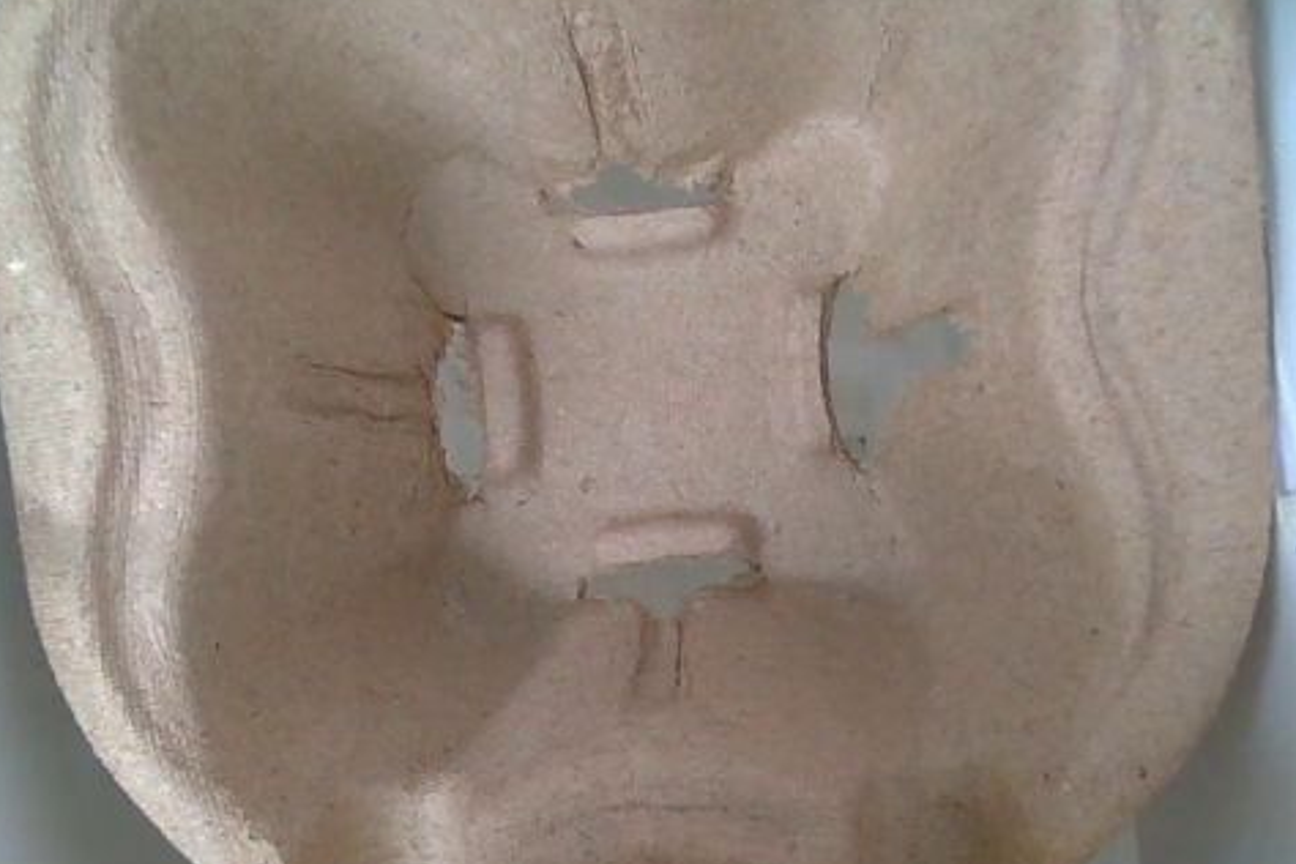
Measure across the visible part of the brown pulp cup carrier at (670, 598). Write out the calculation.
True size ≈ 9.8 cm
Edge pixels: (31, 598), (1256, 598)
Apparent size = 1256 - 31 = 1225 px
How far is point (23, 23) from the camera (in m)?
0.082
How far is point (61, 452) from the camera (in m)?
0.084
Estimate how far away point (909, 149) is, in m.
0.103
